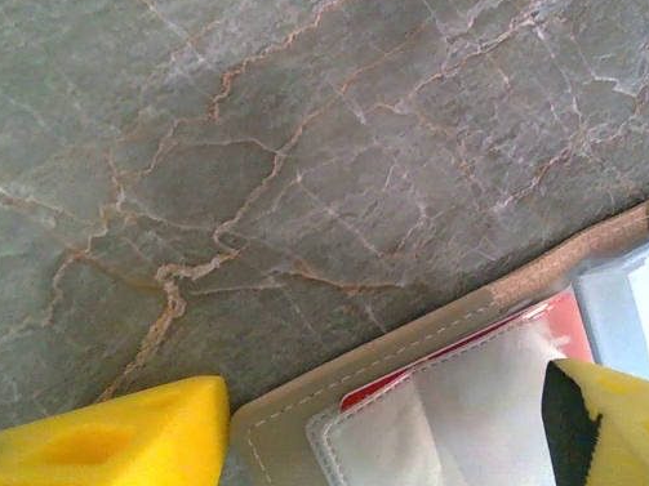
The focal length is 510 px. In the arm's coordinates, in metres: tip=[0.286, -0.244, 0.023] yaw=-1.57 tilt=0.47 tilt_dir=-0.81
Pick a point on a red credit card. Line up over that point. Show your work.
Red credit card: at (558, 312)
Going straight down, the gripper lands at: (371, 367)
Offset right in the picture ~ 0.042 m
Offset up in the picture ~ 0.007 m
Picture right, in the arm's axes = (cos(yaw), sin(yaw)) = (cos(-1.57), sin(-1.57)) = (0.001, -1.000)
Picture up, in the arm's axes = (-sin(yaw), cos(yaw)) = (1.000, 0.001)
Move = offset right * picture right + offset up * picture up = 0.042 * (0.001, -1.000) + 0.007 * (1.000, 0.001) = (0.007, -0.042) m
Target = tip + move = (0.286, -0.244) + (0.007, -0.042) = (0.293, -0.286) m
Length of the move = sqrt(0.007**2 + (-0.042)**2) = 0.043 m
Lined up to begin with (within 0.02 m)? 0.043 >= 0.02, so no
